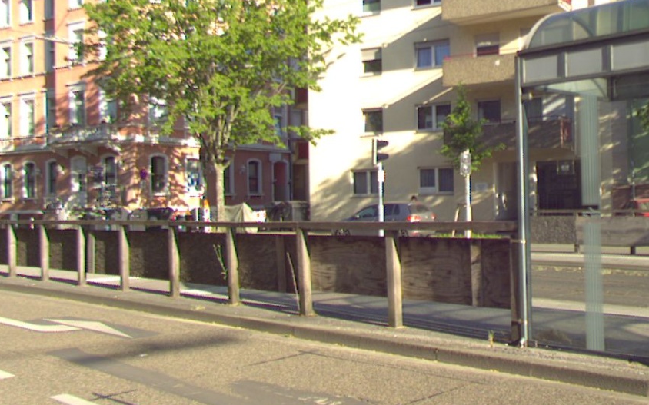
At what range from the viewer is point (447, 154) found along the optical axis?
28.4 m

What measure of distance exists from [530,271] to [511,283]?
10.5 inches

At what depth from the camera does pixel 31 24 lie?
5074 cm

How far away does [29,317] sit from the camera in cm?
1015

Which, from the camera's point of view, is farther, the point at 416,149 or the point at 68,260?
the point at 416,149

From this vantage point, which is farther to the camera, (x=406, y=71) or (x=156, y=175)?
(x=156, y=175)

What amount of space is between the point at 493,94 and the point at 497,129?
2305mm

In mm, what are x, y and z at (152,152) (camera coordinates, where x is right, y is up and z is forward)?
(-9498, 2755, 45350)

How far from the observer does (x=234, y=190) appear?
165 ft

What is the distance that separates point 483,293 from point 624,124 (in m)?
24.4

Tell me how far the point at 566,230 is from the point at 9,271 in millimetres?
12266

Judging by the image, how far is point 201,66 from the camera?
33.3 metres

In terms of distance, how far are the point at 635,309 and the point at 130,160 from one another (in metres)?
38.8

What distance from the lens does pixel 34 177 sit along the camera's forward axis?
5053 centimetres

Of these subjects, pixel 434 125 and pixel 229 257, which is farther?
pixel 434 125

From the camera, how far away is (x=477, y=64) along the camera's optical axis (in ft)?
101

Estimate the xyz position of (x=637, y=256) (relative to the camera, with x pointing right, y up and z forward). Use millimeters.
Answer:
(6784, -1150, 15860)

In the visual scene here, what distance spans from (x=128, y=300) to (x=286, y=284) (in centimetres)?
276

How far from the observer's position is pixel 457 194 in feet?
108

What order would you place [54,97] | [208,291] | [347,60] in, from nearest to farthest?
[208,291], [347,60], [54,97]

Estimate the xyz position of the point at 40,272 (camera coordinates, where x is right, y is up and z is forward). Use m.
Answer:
(-5.53, -1.34, 16.34)

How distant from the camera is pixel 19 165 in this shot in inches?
2025

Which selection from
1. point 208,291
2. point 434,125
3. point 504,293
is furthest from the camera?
point 434,125
